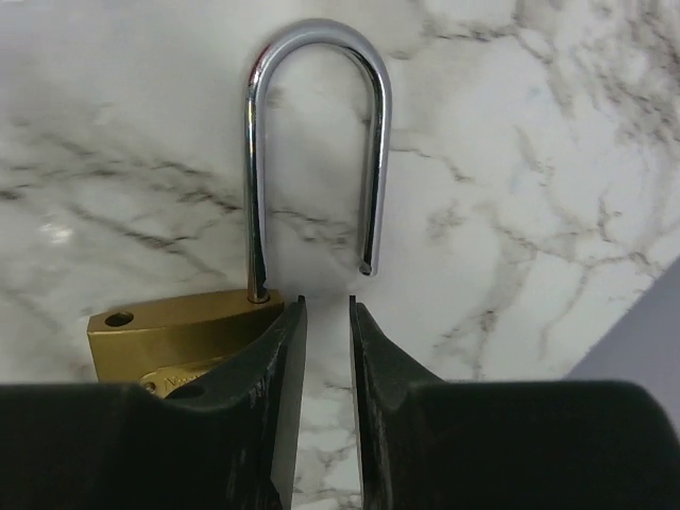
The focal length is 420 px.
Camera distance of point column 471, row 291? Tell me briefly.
Point column 471, row 291 appears at a camera distance of 7.1in.
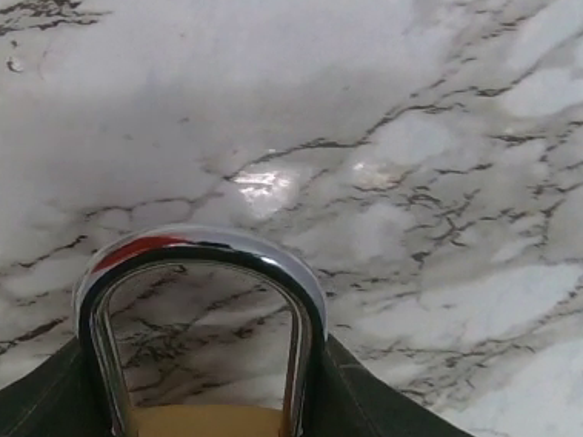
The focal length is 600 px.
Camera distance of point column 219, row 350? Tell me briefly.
Point column 219, row 350 appears at a camera distance of 6.5in.
